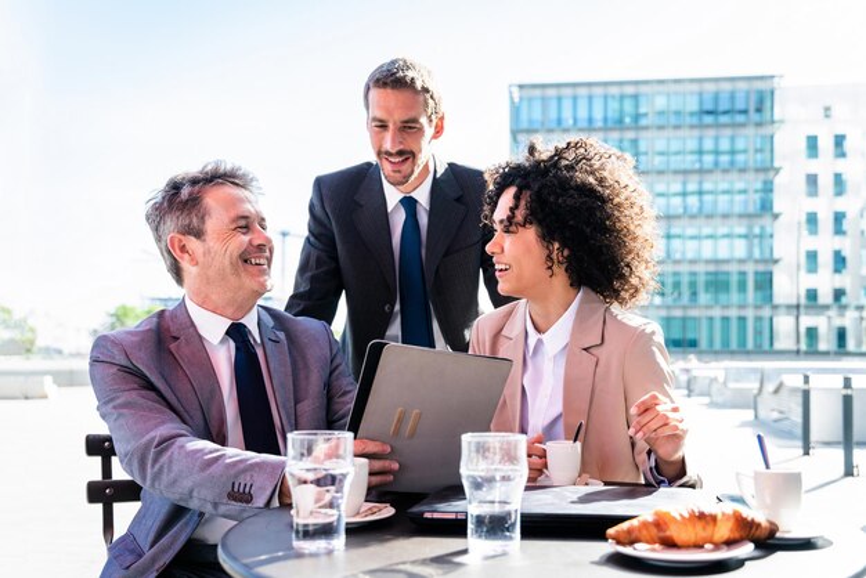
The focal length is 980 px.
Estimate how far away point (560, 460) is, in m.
1.866
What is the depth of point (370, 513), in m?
1.563
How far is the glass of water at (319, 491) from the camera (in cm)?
139.0
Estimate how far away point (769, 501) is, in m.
1.496
